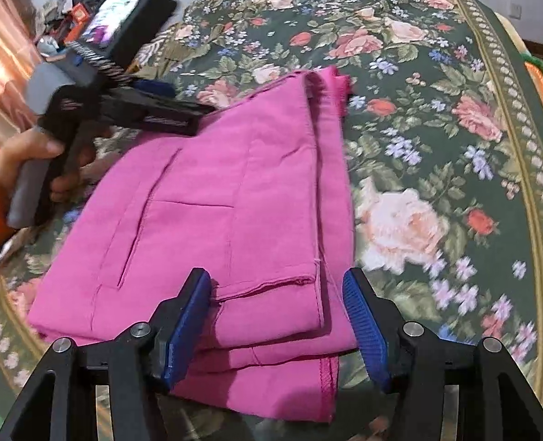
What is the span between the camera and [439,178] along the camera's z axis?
156mm

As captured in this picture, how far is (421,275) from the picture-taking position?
12.7cm

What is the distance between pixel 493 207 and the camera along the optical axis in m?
0.139

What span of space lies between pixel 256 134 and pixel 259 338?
0.394 feet

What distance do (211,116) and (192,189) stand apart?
8.2 centimetres

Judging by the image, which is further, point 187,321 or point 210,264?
point 210,264

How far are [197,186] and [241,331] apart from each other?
0.087 meters

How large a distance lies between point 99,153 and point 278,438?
29.4cm

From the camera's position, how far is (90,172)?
0.214m

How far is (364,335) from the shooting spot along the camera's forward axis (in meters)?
0.082

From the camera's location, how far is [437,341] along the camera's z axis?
0.217 feet

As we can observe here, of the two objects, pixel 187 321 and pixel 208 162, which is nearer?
pixel 187 321

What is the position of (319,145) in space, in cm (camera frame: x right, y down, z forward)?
(2.8, -4.5, 16.2)

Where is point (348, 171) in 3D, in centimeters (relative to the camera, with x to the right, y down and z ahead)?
(4.9, -3.1, 17.1)

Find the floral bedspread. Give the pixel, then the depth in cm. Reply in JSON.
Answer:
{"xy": [444, 122], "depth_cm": 18.3}

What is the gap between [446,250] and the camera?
5.22 inches

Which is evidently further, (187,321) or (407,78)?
(407,78)

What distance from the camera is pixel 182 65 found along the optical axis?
1.019 feet
